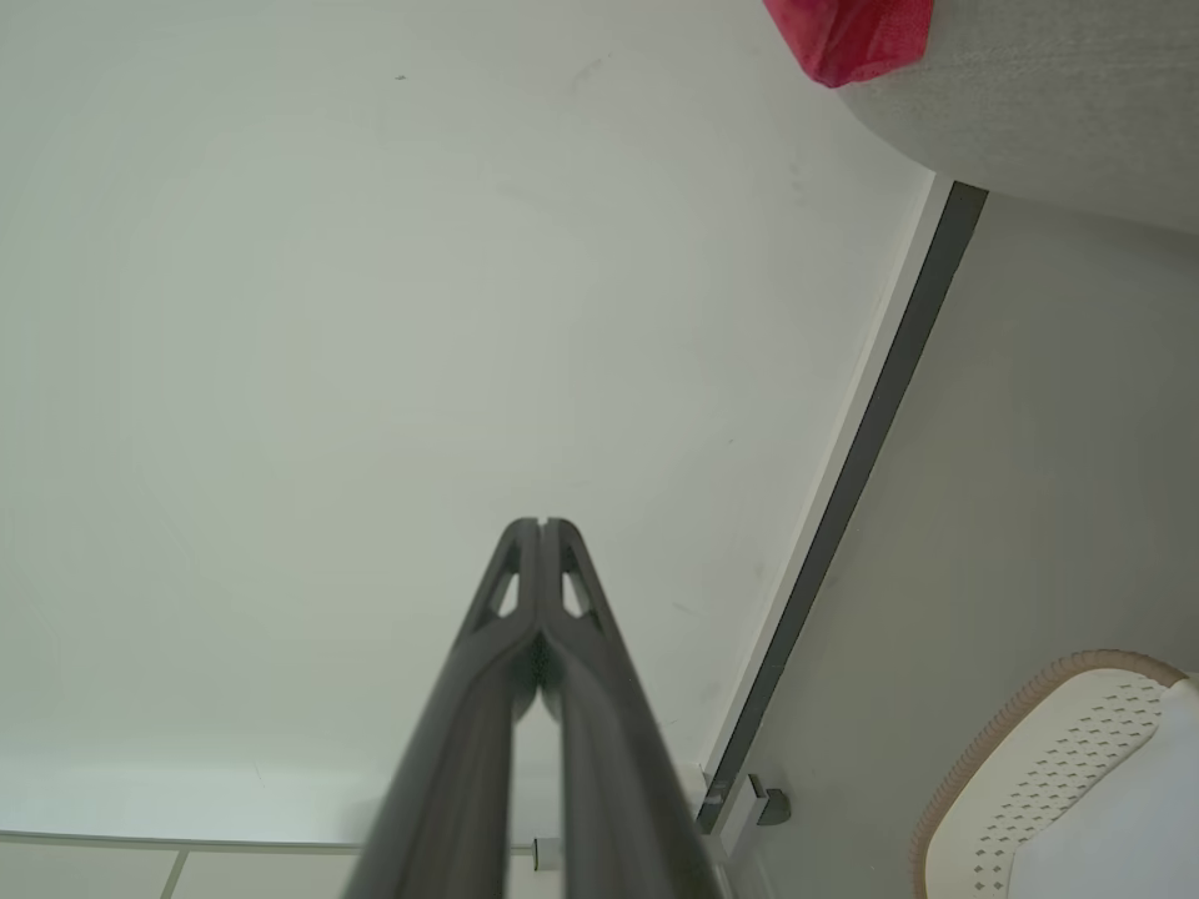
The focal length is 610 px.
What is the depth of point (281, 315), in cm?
63.8
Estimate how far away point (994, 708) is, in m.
0.571
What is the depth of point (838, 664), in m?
0.831
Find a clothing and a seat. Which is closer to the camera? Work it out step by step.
Clothing: at (851, 39), depth: about 25.3 cm
Seat: at (1127, 112), depth: about 18.5 cm
Depths: 18.5 < 25.3
Closer to the camera: seat
